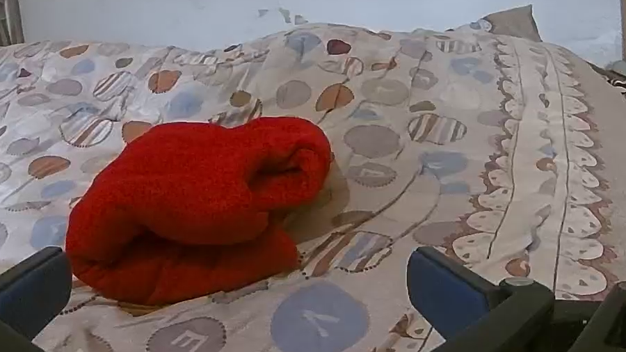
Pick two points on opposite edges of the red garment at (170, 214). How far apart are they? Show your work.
True size ~ 19.0 cm
Endpoints: (68, 221), (301, 206)
Size in the image = sqrt((301 - 68)**2 + (221 - 206)**2) = 233 px
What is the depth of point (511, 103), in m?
0.642
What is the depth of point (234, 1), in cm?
174.8
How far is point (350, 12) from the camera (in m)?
1.624
